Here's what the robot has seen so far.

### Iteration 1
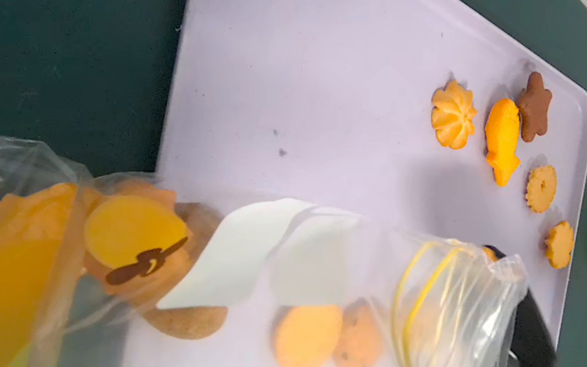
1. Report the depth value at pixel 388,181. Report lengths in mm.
291 millimeters
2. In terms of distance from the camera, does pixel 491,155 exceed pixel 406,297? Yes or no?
yes
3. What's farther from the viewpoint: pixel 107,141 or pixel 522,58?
pixel 522,58
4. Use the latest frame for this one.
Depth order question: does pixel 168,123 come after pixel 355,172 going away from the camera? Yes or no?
no

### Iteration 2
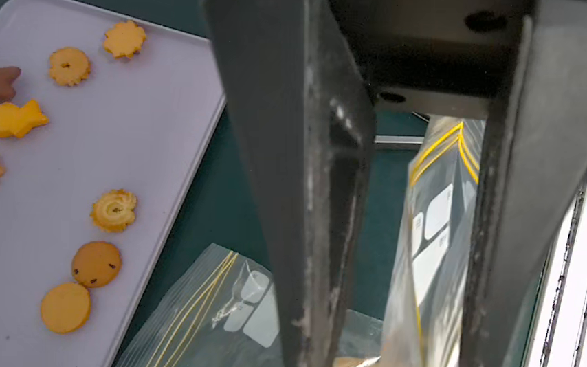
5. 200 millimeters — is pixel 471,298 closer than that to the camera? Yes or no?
yes
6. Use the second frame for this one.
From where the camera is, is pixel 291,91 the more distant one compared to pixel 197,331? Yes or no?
no

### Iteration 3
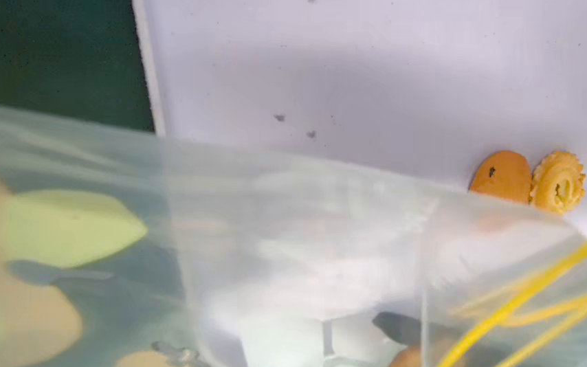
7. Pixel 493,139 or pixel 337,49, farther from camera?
pixel 493,139
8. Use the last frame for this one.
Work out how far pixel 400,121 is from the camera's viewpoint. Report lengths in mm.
209 millimeters
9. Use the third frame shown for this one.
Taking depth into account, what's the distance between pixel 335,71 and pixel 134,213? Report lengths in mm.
91 millimeters
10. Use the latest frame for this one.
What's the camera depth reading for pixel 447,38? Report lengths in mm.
202 millimeters
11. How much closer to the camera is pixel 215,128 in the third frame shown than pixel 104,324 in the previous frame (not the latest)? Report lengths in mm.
295 millimeters
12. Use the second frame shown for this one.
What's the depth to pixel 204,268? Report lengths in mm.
485 millimeters
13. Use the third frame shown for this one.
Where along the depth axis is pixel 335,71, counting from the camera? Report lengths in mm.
196 millimeters
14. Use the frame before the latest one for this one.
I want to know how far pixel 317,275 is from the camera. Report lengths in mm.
96 millimeters
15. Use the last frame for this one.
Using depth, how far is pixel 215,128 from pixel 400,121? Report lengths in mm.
78 millimeters
